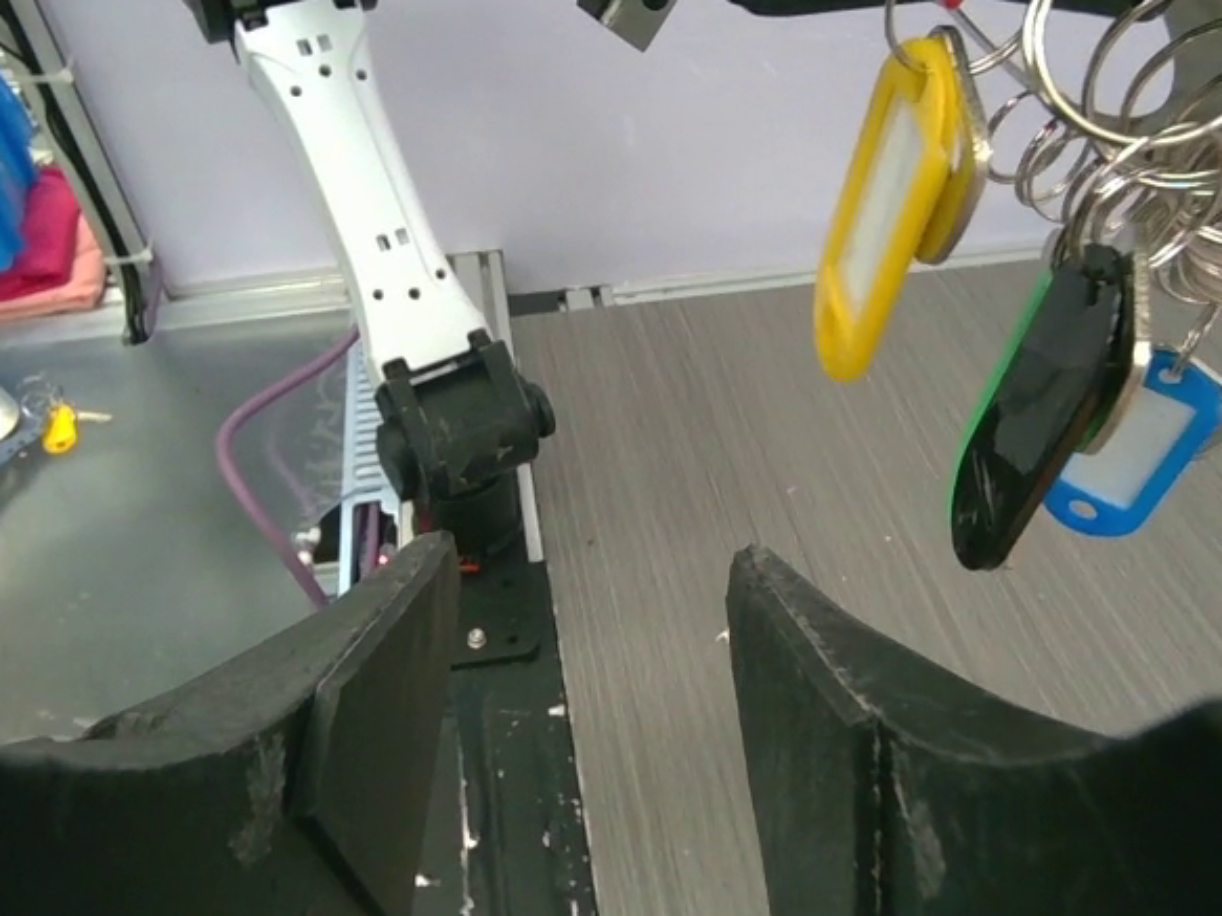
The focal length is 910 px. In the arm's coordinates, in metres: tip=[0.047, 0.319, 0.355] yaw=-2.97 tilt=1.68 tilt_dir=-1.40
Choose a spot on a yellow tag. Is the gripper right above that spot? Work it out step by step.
Yellow tag: pixel (887, 212)
Where the gripper would land: below the image
Offset right in the image ≈ 0.038 m
Offset up in the image ≈ 0.005 m
Image right, in the arm's axes = (cos(yaw), sin(yaw)) = (cos(-2.97), sin(-2.97)) = (-0.985, -0.171)
Image up, in the arm's axes = (-sin(yaw), cos(yaw)) = (0.171, -0.985)
Move = offset right × image right + offset up × image up = 0.038 × (-0.985, -0.171) + 0.005 × (0.171, -0.985) = (-0.037, -0.011) m
Target = tip + move = (0.047, 0.319) + (-0.037, -0.011) = (0.010, 0.308) m
Length of the move = √((-0.037)² + (-0.011)²) = 0.039 m
Lined up (within 0.02 m)? 0.039 ≥ 0.02, so no
